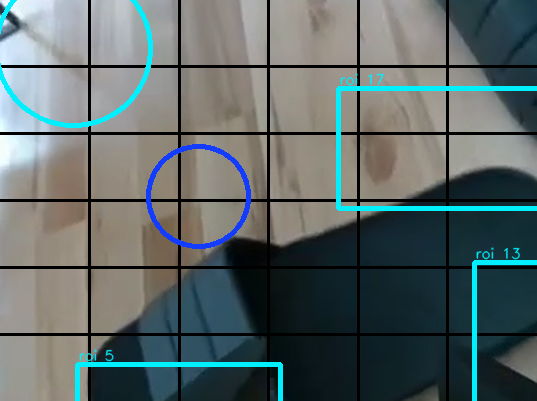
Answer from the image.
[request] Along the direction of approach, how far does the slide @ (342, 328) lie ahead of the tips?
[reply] Around 93 mm
